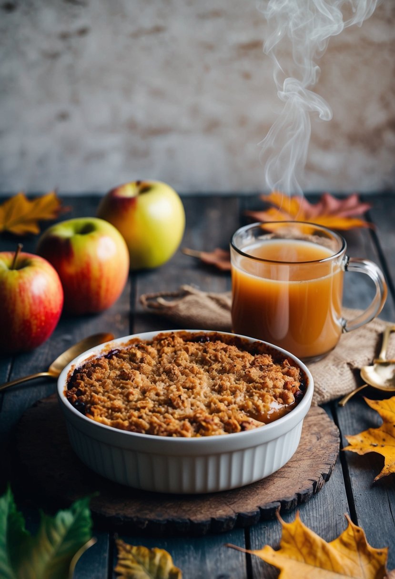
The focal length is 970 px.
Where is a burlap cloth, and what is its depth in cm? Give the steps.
Position in the image: (322, 370)
Opposite edges: (142, 295), (394, 356)
Apparent span = √((394 - 142)² + (356 - 295)²) = 259 px
Actual span ≈ 20.9 cm
Depth = focal length × actual span / apparent span = 970 × 20.9 / 259 = 78.3 cm
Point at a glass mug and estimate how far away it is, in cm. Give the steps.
Position in the image: (295, 286)
Opposite edges: (230, 250), (366, 323)
Apparent span = √((366 - 230)² + (323 - 250)²) = 154 px
Actual span ≈ 11.5 cm
Depth = focal length × actual span / apparent span = 970 × 11.5 / 154 = 72.4 cm
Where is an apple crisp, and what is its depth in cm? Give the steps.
Position in the image: (187, 385)
Opposite edges: (67, 389), (305, 382)
Apparent span = √((305 - 67)² + (389 - 382)²) = 238 px
Actual span ≈ 15.3 cm
Depth = focal length × actual span / apparent span = 970 × 15.3 / 238 = 62.4 cm
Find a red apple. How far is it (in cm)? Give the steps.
Position in the image: (86, 262)
Opposite edges: (68, 219), (106, 307)
Apparent span = √((106 - 68)² + (307 - 219)²) = 96 px
Actual span ≈ 8.2 cm
Depth = focal length × actual span / apparent span = 970 × 8.2 / 96 = 82.9 cm
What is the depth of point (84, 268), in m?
0.823
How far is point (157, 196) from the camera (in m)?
0.921
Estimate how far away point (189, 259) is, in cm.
96.1
